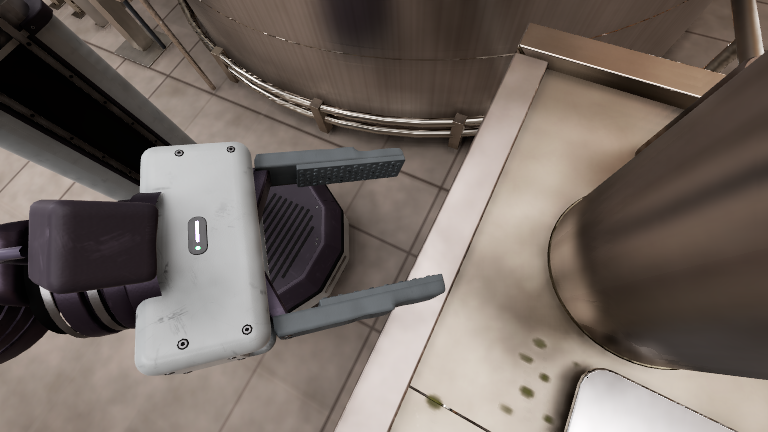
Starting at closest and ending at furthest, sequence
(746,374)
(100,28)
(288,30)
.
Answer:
(746,374) < (288,30) < (100,28)

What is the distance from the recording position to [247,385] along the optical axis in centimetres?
110.8

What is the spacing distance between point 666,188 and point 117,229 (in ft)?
0.745

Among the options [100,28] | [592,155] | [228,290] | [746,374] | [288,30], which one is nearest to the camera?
[228,290]

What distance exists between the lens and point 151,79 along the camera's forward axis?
1.644 m

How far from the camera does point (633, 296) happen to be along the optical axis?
0.195 m

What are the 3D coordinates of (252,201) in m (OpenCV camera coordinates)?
(-0.068, -0.008, 0.167)

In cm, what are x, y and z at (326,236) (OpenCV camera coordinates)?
(-18.2, 6.5, 101.8)

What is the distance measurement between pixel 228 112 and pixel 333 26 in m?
0.825

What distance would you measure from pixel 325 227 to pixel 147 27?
1486 mm

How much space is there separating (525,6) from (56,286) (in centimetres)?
105.0

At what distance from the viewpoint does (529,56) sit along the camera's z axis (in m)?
0.367

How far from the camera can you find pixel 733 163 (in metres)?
0.127

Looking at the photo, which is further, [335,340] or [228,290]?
[335,340]

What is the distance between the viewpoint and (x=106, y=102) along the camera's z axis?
0.563 metres

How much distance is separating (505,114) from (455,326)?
223 mm

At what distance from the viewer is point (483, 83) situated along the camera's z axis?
1.094 meters

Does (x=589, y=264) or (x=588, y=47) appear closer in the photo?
(x=589, y=264)

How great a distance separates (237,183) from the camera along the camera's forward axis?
0.166 metres

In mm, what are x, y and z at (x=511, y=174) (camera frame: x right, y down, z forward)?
(130, -42, 330)

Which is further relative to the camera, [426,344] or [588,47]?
[588,47]

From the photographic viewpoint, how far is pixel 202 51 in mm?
1685

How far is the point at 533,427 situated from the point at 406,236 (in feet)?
3.278
